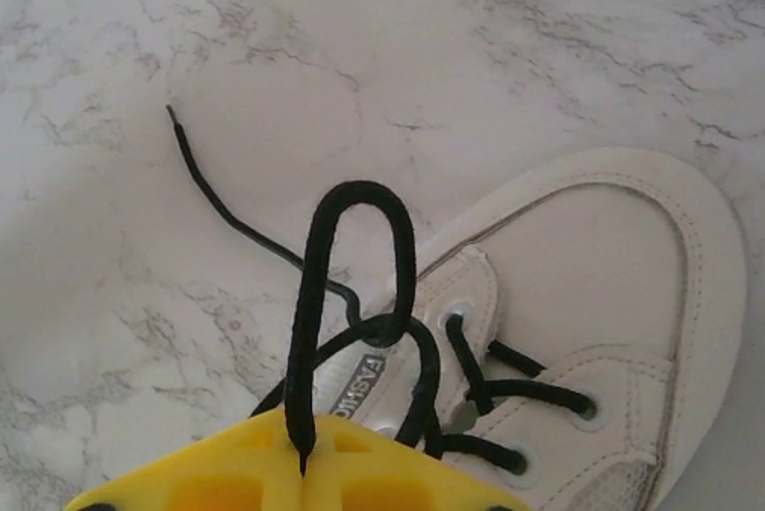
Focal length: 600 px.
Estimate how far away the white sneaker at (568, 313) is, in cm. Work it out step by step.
Real span: about 9.5 cm
Edges: (454, 223), (709, 425)
Apparent span = sqrt((709 - 454)^2 + (425 - 223)^2) = 325 px
Depth = focal length * real span / apparent span = 600 * 9.5 / 325 = 17.5 cm
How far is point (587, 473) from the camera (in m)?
0.155
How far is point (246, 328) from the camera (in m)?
0.234
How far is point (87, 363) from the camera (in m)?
0.257
